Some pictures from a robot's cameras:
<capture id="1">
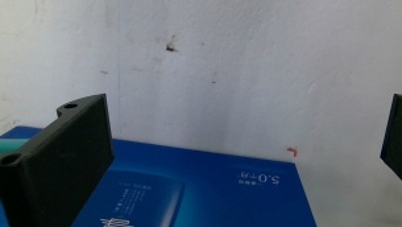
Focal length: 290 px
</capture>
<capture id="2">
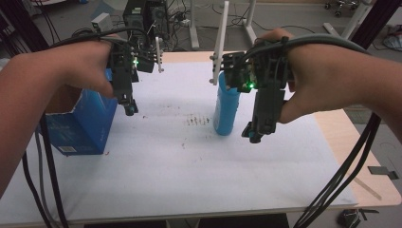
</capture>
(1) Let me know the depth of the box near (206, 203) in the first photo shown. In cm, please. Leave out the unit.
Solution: 19.5
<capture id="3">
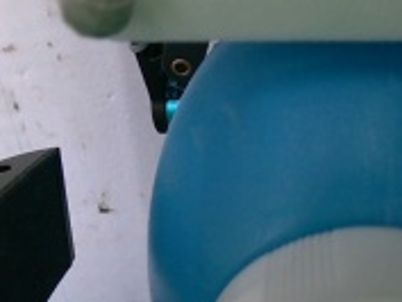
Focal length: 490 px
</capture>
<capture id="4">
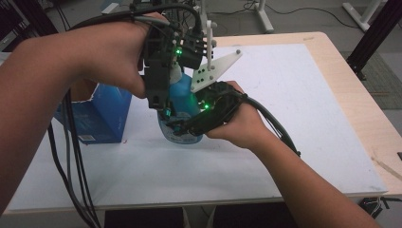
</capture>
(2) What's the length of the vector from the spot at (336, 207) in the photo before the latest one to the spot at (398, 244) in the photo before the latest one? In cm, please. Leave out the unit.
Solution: 0.9
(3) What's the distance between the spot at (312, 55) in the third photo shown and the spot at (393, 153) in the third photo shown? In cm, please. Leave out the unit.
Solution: 1.7
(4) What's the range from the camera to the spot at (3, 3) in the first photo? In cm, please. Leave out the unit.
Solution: 21.9
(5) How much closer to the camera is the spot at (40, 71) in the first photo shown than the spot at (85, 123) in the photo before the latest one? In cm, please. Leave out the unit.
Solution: 4.8
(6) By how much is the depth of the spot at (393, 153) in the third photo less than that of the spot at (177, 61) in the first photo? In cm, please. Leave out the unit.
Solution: 16.1
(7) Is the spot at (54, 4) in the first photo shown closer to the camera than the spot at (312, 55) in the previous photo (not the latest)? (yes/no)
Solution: No
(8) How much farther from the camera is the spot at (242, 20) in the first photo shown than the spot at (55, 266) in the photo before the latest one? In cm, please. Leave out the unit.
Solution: 10.7
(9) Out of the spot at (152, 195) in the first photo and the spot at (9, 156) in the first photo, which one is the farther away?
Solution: spot at (152, 195) in the first photo
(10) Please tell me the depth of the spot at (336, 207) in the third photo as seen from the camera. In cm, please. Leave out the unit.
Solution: 6.5
